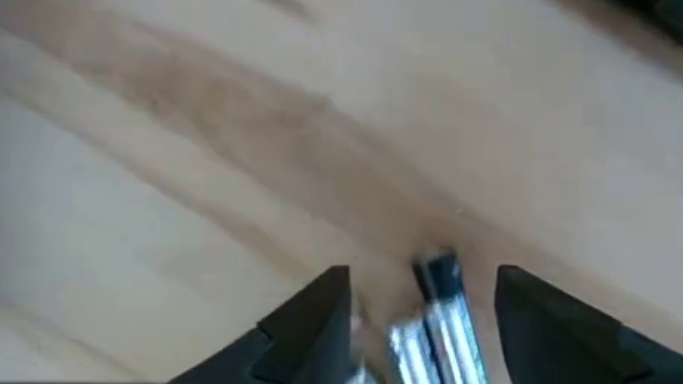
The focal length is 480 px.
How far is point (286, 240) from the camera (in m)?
0.15
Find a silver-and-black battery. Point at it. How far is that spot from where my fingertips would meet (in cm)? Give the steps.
Where the fingertips would meet: pixel (420, 290), depth ≈ 10.9 cm
Silver-and-black battery: pixel (436, 269), depth ≈ 14.7 cm
Forward = object depth − fingertip depth = 14.7 − 10.9 = 3.8 cm
Right of the fingertips ≈ 0.8 cm
Down from the fingertips ≈ 0.0 cm
Straight-line distance = √(forward² + right² + down²) = √(3.8² + 0.8² + 0.0²) = 3.9 cm
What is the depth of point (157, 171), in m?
0.15
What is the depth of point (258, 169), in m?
0.15
